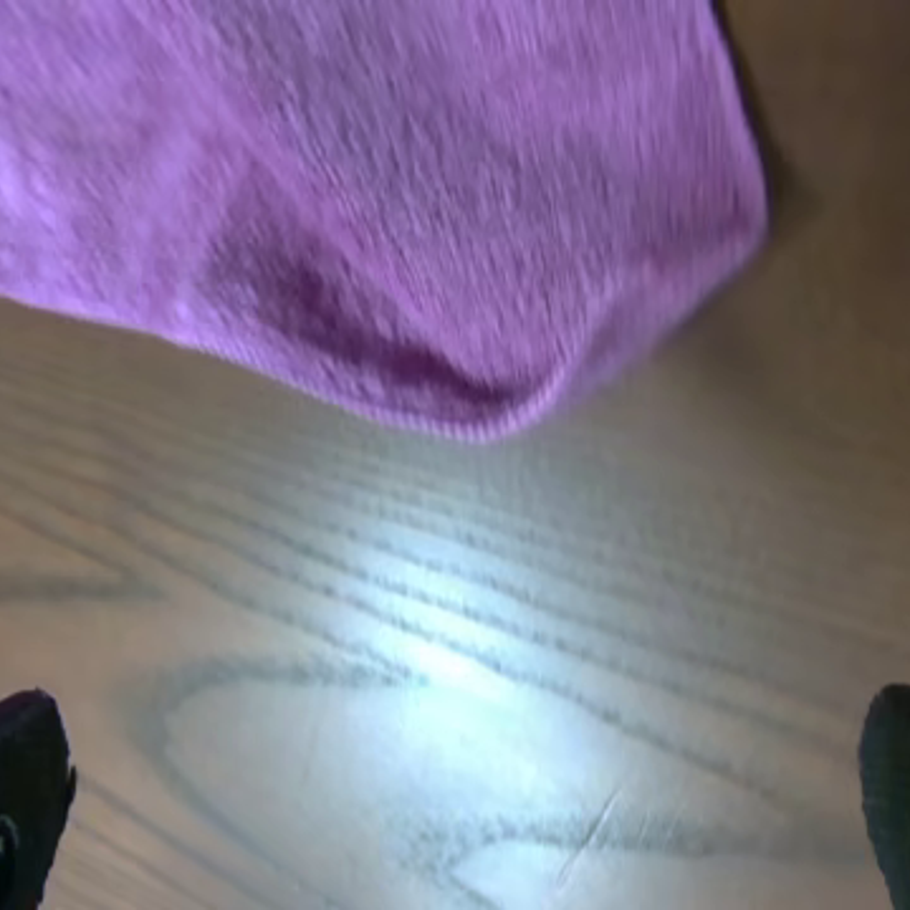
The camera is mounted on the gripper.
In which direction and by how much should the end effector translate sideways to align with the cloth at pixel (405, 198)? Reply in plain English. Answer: The arm's lateral step to align the jaws with the cloth is 0.011m to the left.
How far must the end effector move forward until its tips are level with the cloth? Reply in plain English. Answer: The gripper's remaining advance to be level with the cloth is 0.119m.
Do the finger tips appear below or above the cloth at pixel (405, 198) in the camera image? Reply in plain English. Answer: In the camera image, the finger tips are below the cloth at pixel (405, 198).
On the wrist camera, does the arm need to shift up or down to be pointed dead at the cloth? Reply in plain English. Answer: To line up on the cloth, the camera view shows the gripper should go up.
